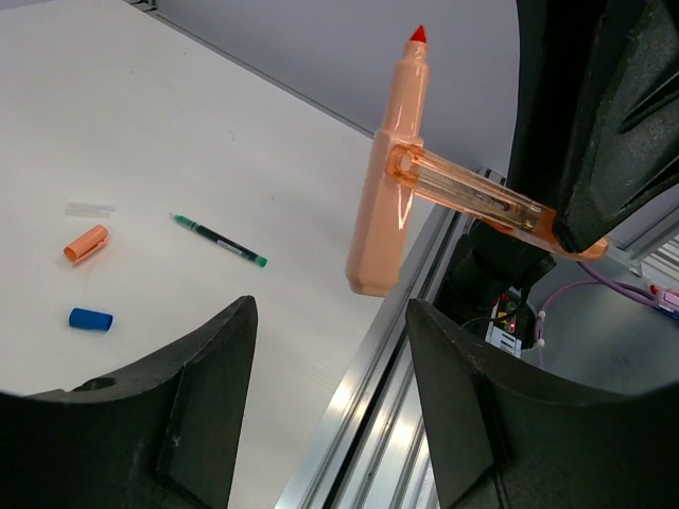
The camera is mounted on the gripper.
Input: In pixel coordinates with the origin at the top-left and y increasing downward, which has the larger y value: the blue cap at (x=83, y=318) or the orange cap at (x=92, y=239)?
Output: the blue cap
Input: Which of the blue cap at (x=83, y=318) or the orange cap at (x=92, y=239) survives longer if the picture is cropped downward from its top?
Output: the blue cap
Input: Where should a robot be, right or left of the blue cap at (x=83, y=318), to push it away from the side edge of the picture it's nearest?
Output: left
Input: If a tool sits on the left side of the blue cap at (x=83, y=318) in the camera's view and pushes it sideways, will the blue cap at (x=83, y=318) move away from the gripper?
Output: no
